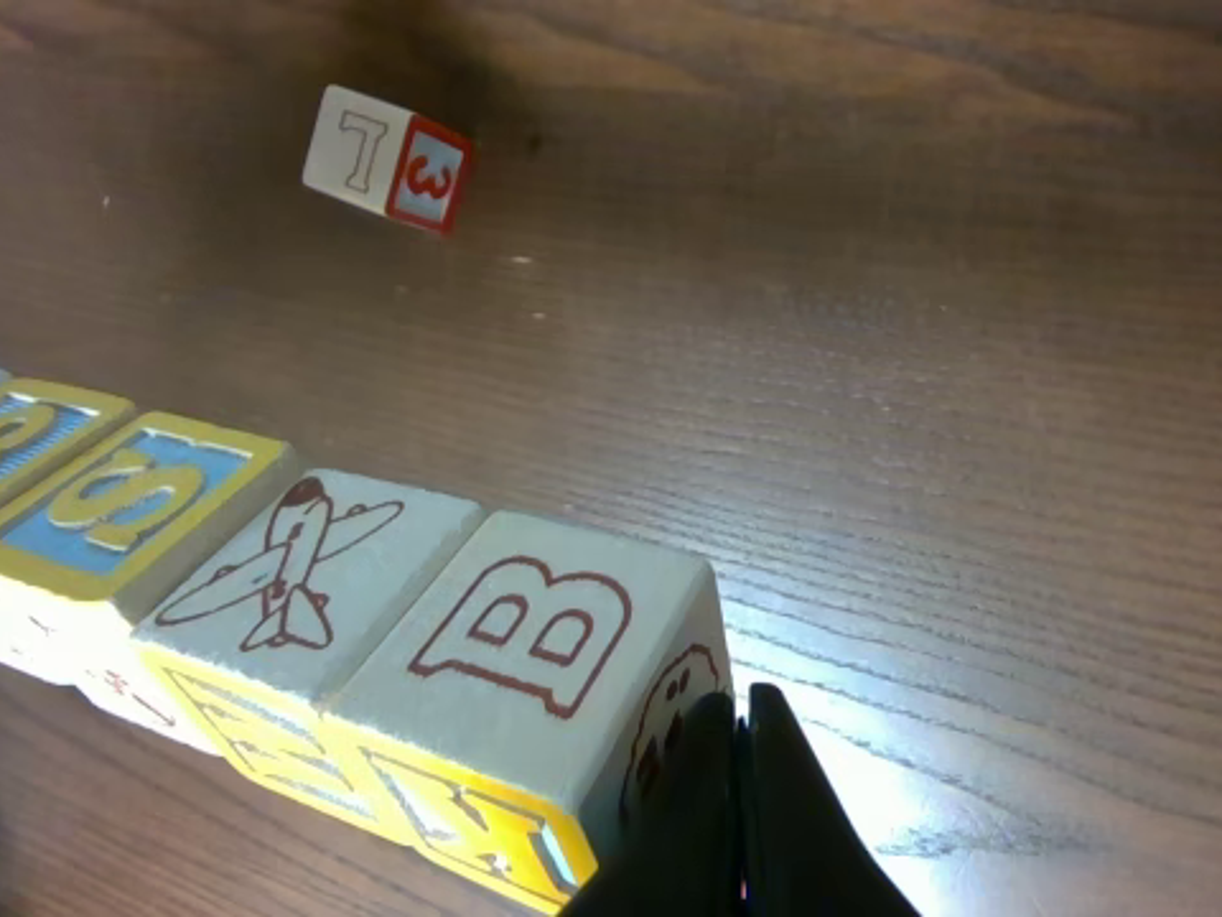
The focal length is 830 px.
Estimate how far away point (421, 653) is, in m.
0.086
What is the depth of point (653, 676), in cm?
8.3
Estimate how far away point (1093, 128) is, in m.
0.203
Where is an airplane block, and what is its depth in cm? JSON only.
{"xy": [271, 625], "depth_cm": 9.0}
